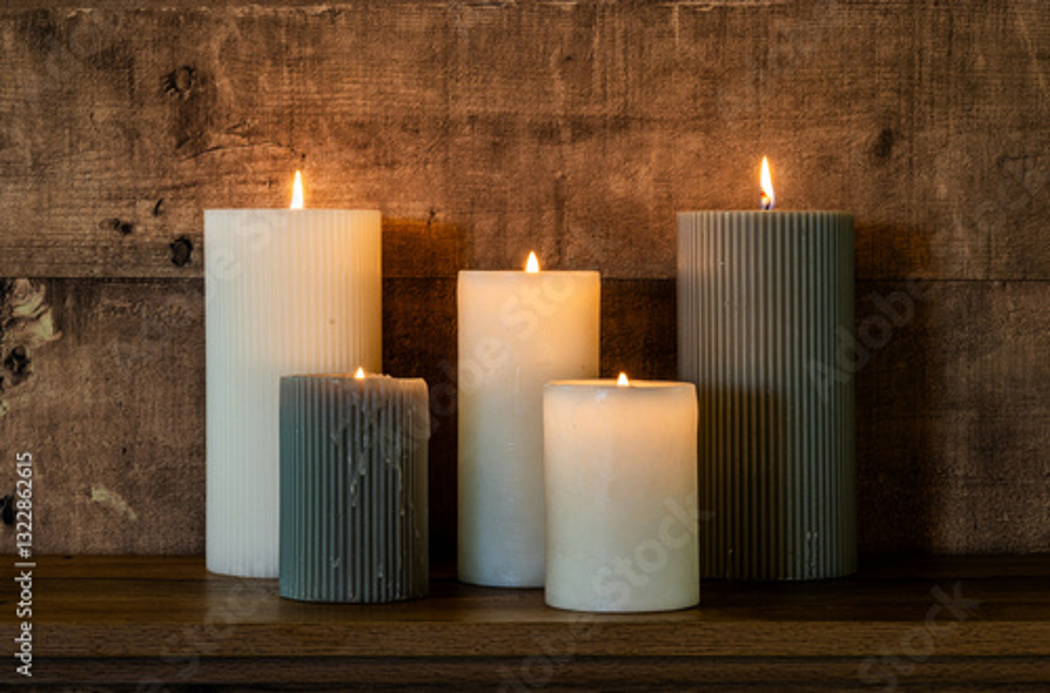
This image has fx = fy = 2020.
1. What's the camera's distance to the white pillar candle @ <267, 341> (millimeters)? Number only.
837
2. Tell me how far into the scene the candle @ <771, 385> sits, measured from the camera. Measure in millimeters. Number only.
828
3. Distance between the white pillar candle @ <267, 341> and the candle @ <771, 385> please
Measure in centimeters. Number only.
20.9
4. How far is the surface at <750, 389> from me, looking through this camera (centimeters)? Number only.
83.0
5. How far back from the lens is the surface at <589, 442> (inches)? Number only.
30.5
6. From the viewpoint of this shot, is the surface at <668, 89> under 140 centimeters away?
Yes
